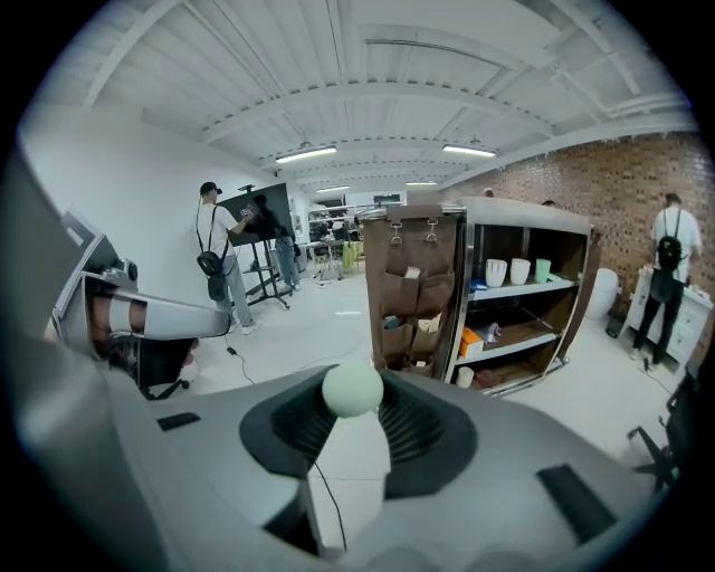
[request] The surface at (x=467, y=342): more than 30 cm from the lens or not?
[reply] yes
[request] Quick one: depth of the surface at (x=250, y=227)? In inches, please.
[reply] around 82 in
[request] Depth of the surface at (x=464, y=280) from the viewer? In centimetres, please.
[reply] around 46 cm
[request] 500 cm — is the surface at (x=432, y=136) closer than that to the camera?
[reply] yes
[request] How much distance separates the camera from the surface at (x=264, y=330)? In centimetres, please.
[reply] around 178 cm
